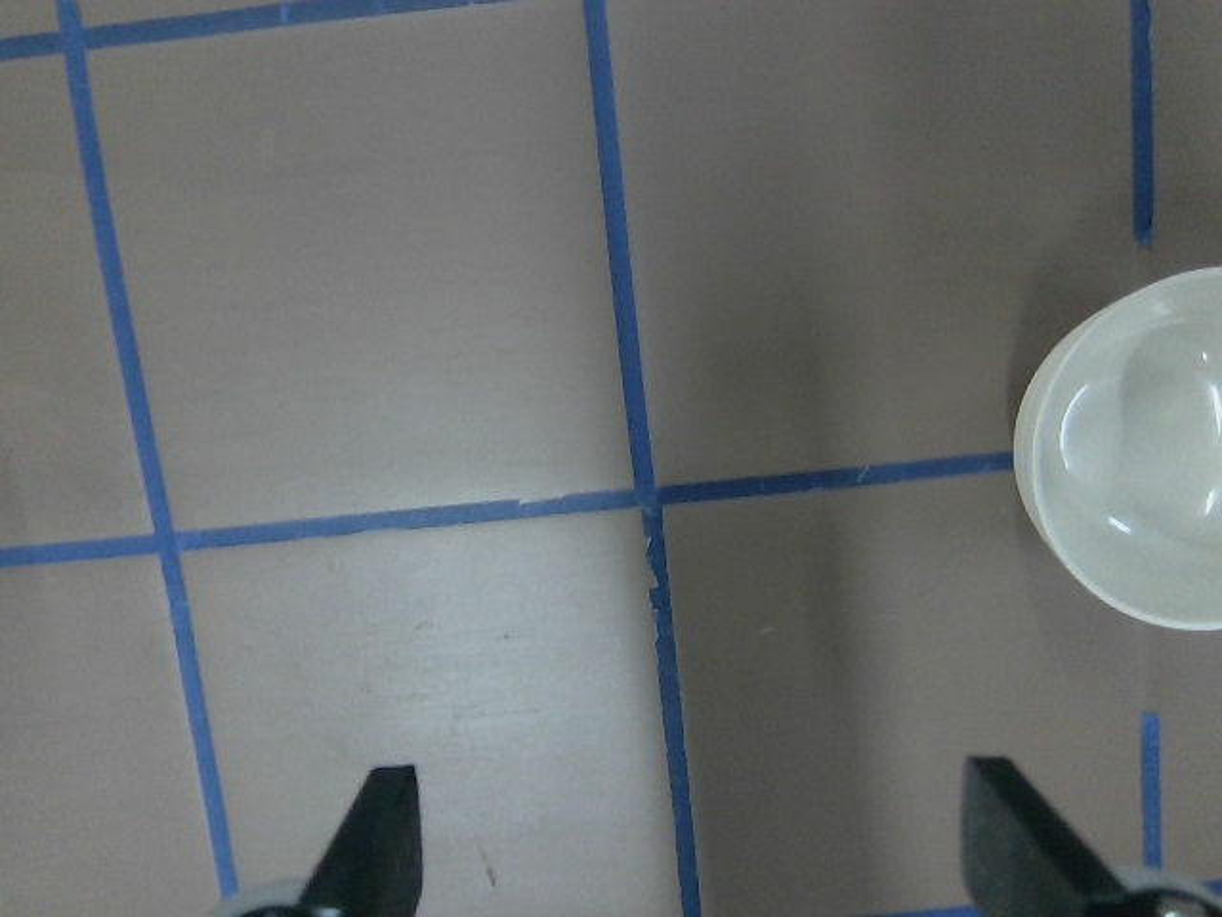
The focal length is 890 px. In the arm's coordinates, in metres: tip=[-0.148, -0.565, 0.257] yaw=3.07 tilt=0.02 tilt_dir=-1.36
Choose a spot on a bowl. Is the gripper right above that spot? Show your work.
Bowl: at (1117, 430)
Where the gripper would land: (649, 527)
Gap right in the image ≈ 0.224 m
Gap up in the image ≈ 0.043 m
Image right, in the arm's axes = (cos(yaw), sin(yaw)) = (cos(3.07), sin(3.07)) = (-0.997, 0.072)
Image up, in the arm's axes = (-sin(yaw), cos(yaw)) = (-0.072, -0.997)
Move = gap right · image right + gap up · image up = 0.224 · (-0.997, 0.072) + 0.043 · (-0.072, -0.997) = (-0.226, -0.027) m
New position = tip + move = (-0.148, -0.565) + (-0.226, -0.027) = (-0.374, -0.592) m
Distance to move = √((-0.226)² + (-0.027)²) = 0.228 m
Lined up (within 0.02 m)? 0.228 ≥ 0.02, so no
